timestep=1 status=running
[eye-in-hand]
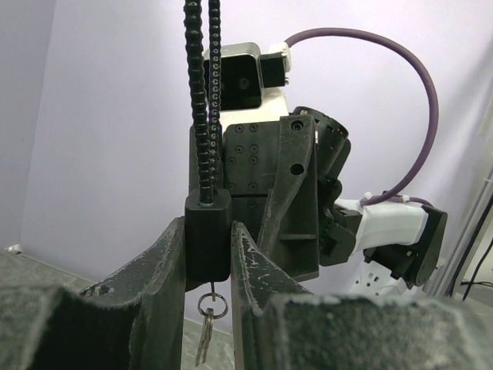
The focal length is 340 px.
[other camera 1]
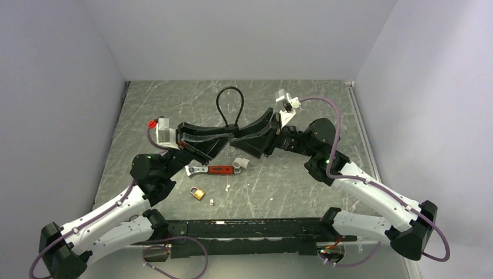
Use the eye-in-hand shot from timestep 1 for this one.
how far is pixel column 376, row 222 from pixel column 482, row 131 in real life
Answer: 0.490 m
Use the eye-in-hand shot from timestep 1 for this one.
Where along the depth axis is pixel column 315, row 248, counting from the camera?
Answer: 0.209 m
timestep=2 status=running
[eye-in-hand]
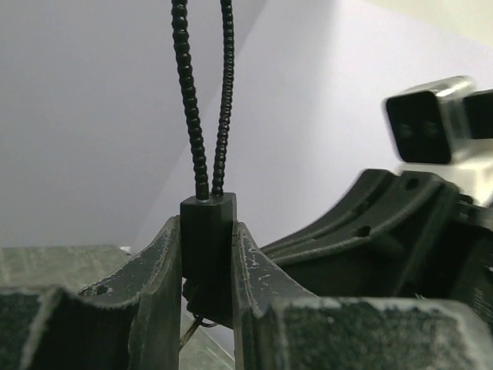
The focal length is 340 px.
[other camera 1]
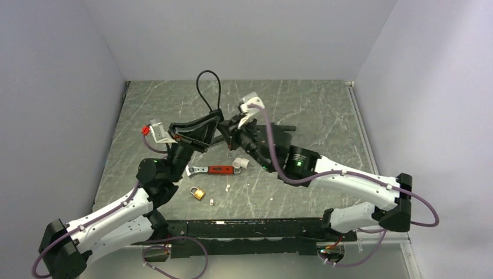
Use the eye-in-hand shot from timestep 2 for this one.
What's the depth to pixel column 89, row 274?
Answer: 0.754 m
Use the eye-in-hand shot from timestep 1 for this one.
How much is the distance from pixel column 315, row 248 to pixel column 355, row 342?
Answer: 0.181 m
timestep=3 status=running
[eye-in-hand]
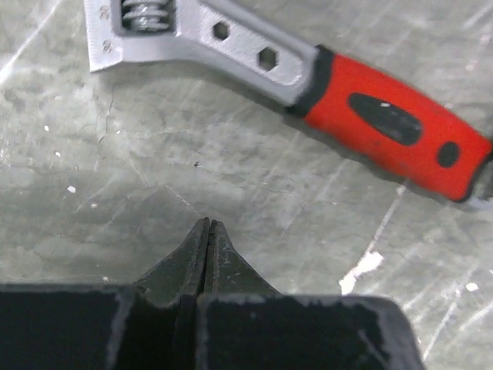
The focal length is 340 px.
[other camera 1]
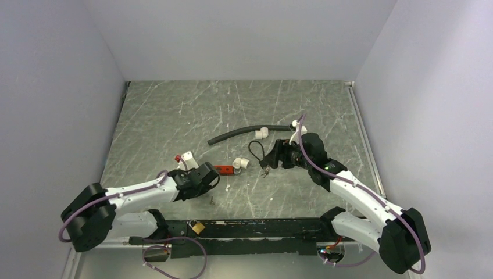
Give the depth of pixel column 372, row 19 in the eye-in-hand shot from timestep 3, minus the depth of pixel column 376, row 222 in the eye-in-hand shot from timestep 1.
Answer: -0.275 m
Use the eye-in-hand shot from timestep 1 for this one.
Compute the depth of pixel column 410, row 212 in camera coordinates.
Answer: 0.468 m
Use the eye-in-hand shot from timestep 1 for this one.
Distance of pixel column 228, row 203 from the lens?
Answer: 0.132 m
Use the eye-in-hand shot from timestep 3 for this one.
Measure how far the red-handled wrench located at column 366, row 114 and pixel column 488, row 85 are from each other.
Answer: 0.079 m
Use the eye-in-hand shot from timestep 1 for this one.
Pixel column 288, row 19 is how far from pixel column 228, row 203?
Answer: 0.723 m
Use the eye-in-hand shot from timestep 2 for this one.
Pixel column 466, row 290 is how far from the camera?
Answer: 0.149 m
